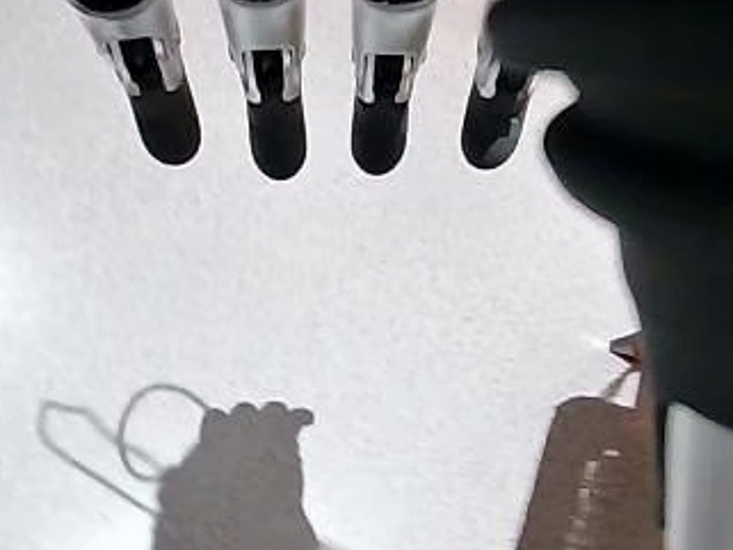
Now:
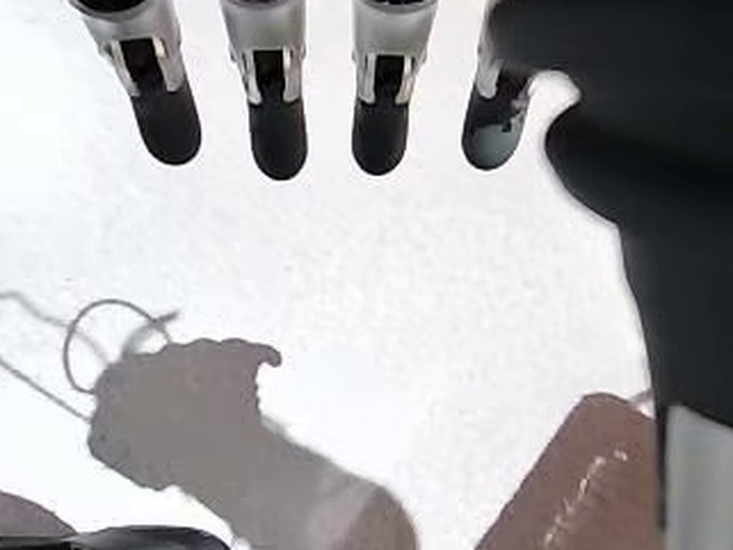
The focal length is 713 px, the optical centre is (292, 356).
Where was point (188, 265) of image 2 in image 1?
[130, 405]
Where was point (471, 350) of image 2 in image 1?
[432, 398]
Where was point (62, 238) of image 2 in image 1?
out of view
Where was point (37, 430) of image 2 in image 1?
out of view
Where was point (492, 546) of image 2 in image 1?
out of view
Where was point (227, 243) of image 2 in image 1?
[162, 371]
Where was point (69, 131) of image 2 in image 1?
out of view
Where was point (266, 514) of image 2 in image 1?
out of view
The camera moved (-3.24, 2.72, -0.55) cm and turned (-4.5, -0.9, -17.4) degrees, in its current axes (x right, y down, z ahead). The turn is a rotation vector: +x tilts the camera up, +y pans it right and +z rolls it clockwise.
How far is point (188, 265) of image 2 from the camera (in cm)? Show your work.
In image 1: (130, 405)
Lens distortion: small
Without the rotation = (130, 405) rotated by (4.5, 0.9, 17.4) degrees = (143, 301)
Disparity in x = 143 - 188 = -45 px
Pixels from centre = 143 - 292 = -149 px
Depth = (focal length * move right - pixels from centre * move ahead) / disparity = (713 * (-3.24) - (-149) * (-0.55)) / (-45) = (-2310.12 - 81.95) / (-45) = -2392.07 / (-45) = 53.2 cm
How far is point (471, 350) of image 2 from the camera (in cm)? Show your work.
In image 1: (432, 398)
Lens distortion: small
Without the rotation = (432, 398) rotated by (4.5, 0.9, 17.4) degrees = (432, 384)
Disparity in x = 432 - 471 = -39 px
Pixels from centre = 432 - 292 = 140 px
Depth = (focal length * move right - pixels from centre * move ahead) / disparity = (713 * (-3.24) - 140 * (-0.55)) / (-39) = (-2310.12 - (-77)) / (-39) = -2233.12 / (-39) = 57.3 cm
